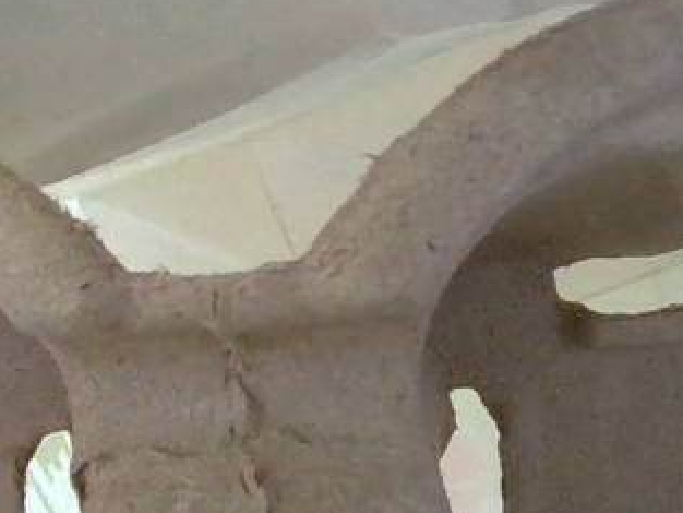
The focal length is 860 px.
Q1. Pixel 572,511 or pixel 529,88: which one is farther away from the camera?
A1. pixel 572,511

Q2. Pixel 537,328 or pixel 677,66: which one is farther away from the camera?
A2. pixel 537,328

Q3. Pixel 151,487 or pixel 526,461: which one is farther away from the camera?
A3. pixel 526,461

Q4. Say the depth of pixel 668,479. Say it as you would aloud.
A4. eleven centimetres

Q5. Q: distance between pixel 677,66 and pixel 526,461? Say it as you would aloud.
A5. five centimetres

